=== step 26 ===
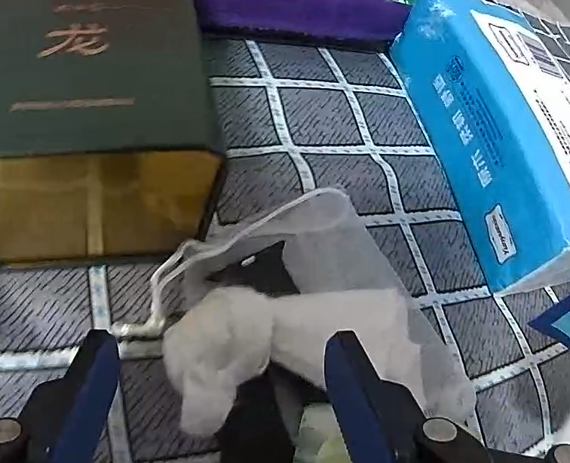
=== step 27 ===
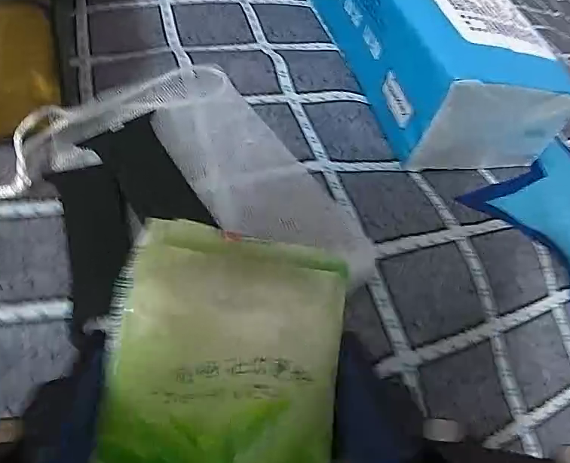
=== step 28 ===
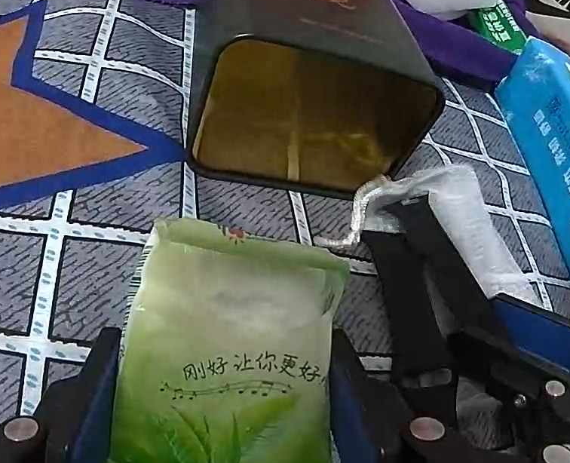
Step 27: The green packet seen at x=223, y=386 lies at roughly 98mm from the camera.
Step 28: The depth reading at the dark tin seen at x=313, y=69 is 133mm.
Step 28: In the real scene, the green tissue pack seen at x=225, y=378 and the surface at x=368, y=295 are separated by 79mm, point to point.
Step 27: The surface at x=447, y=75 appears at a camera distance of 149mm.
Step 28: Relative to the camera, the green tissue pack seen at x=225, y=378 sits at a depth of 97mm.
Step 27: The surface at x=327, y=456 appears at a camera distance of 100mm.
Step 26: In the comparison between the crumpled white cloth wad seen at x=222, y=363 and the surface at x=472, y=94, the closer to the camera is the crumpled white cloth wad seen at x=222, y=363.
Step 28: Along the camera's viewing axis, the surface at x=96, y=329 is 119mm out.
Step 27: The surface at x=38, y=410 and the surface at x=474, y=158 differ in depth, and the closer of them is the surface at x=38, y=410.
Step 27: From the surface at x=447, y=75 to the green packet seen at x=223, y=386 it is 123mm.
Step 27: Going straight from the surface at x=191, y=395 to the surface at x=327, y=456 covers 35mm.
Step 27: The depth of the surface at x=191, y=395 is 96mm.
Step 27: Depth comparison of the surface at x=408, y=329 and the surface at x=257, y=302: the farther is the surface at x=408, y=329.
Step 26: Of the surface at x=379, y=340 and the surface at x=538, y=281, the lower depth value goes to the surface at x=379, y=340.
